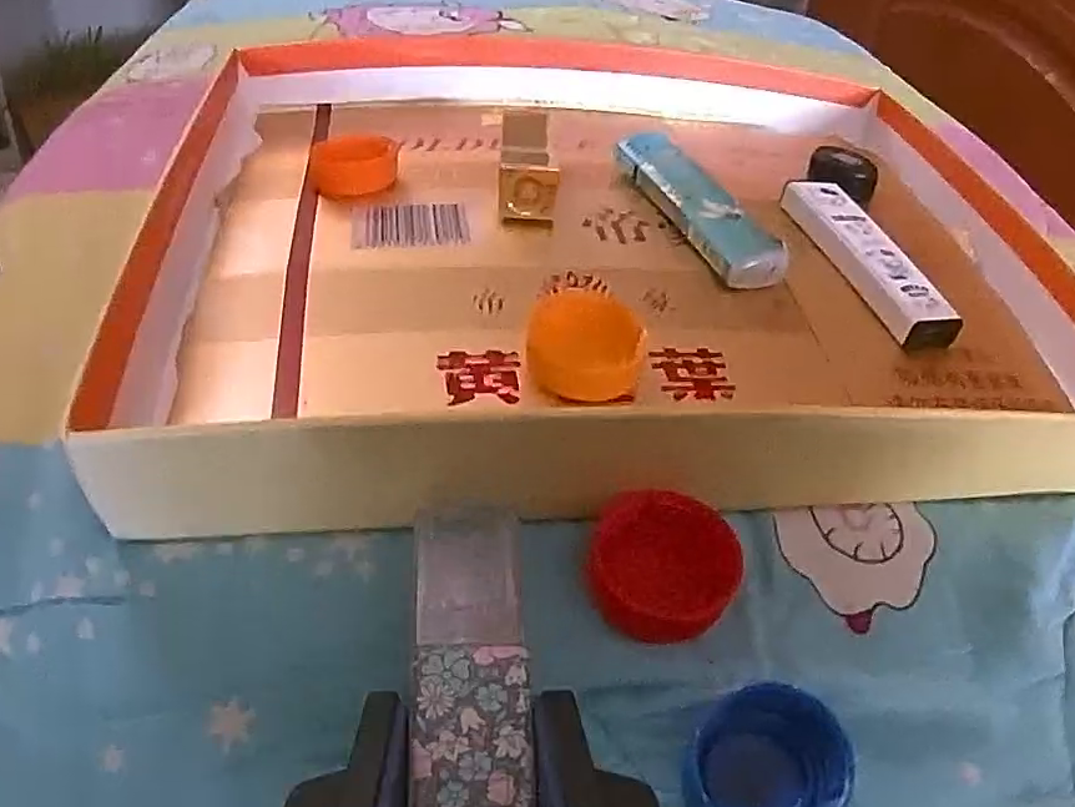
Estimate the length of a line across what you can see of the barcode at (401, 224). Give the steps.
Physical size ≈ 3.3 cm
Edges: (362, 226), (467, 223)
Apparent size = √((467 − 362)² + (226 − 223)²) = 105 px
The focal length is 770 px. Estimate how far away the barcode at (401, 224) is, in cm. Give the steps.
Depth = focal length × physical size / apparent size = 770 × 3.3 / 105 = 24.2 cm
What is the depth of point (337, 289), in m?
0.20
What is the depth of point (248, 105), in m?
0.28
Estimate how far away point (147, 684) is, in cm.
13.2
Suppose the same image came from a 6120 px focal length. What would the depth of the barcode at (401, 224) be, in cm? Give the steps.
Depth = focal length × physical size / apparent size = 6120 × 3.3 / 105 = 192.3 cm
